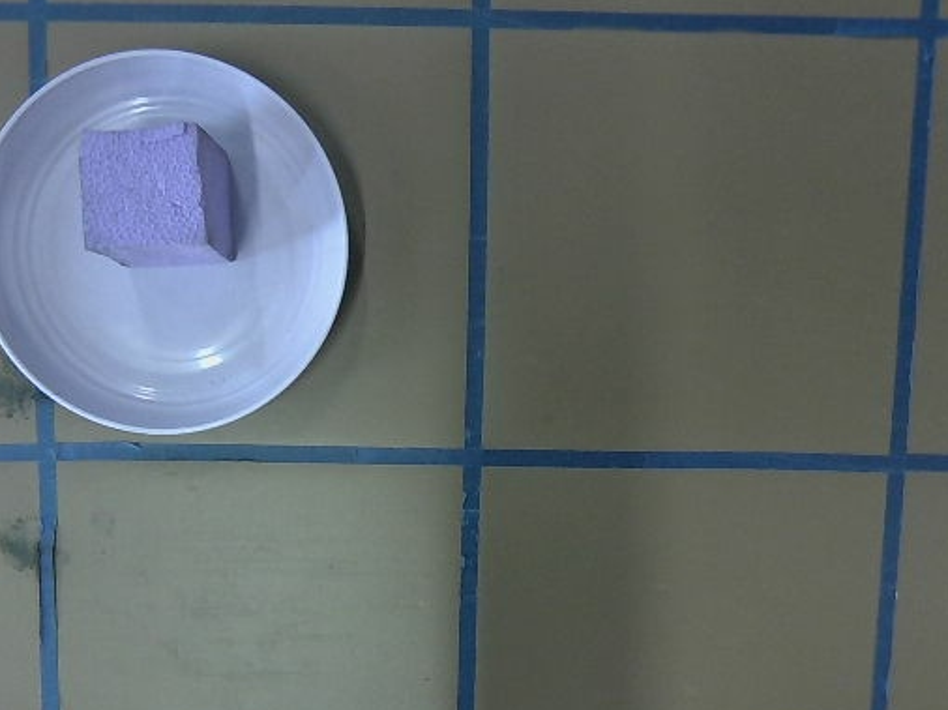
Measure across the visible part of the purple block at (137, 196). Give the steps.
Physical size ~ 7.6 cm
Opposite edges: (83, 200), (231, 190)
Size in the image = sqrt((231 - 83)**2 + (200 - 190)**2) = 148 px
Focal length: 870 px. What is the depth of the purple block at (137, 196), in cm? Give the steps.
Distance = focal length * physical size / size in the image = 870 * 7.6 / 148 = 44.7 cm
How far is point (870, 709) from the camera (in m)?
0.504
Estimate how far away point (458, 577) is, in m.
0.497
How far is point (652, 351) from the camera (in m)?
0.485
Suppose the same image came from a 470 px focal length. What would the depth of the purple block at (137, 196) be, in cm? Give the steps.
Distance = focal length * physical size / size in the image = 470 * 7.6 / 148 = 24.1 cm
